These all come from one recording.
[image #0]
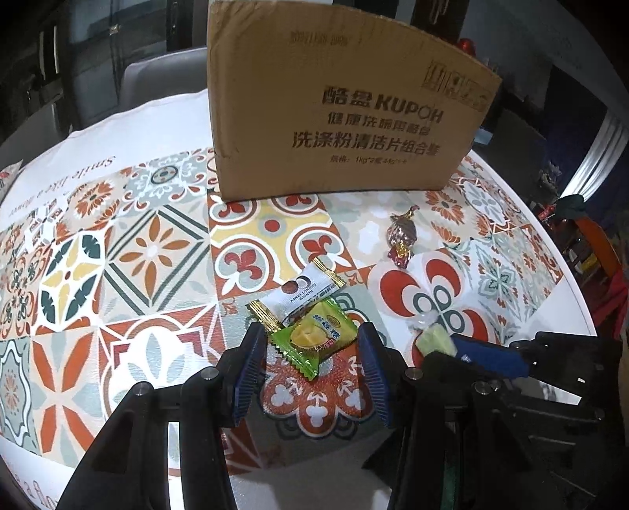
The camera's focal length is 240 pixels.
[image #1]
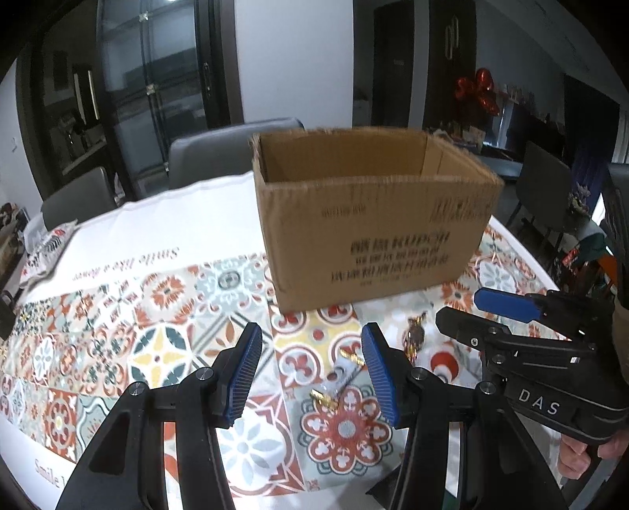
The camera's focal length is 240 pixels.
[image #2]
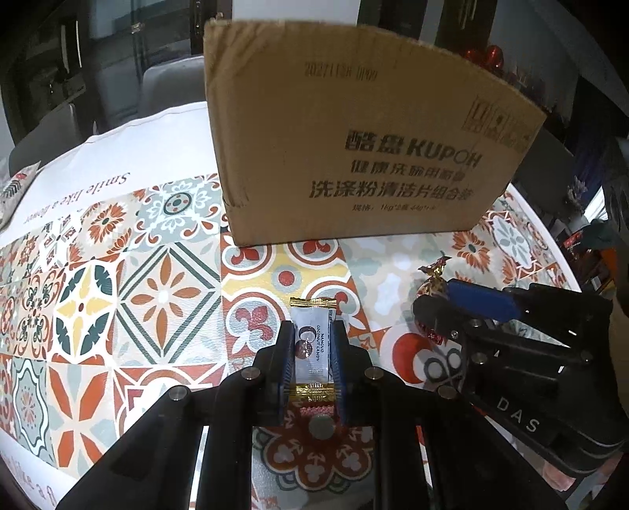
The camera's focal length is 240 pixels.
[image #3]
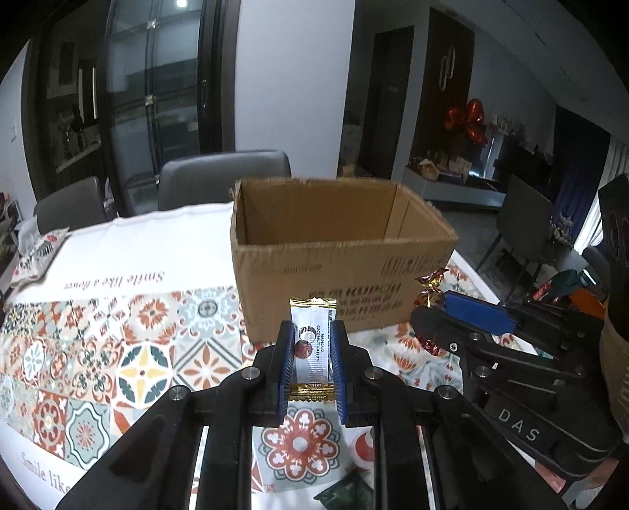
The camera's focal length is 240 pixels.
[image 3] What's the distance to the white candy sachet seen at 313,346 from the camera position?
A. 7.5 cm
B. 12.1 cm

B

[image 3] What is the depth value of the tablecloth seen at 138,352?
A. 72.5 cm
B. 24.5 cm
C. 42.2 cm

B

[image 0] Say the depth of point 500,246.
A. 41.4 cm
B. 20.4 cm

B

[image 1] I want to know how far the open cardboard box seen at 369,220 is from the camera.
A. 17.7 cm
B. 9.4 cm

A

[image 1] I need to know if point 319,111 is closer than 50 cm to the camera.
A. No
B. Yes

A

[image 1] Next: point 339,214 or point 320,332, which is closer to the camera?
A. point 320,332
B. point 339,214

B

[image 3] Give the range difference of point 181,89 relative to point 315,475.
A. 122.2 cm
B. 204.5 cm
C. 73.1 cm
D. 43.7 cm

C

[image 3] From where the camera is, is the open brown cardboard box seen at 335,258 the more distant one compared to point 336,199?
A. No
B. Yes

A

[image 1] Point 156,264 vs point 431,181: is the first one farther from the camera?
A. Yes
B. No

A

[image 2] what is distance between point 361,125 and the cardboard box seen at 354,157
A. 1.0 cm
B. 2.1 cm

B

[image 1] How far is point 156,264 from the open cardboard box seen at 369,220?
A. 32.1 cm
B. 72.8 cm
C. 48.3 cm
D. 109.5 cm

A

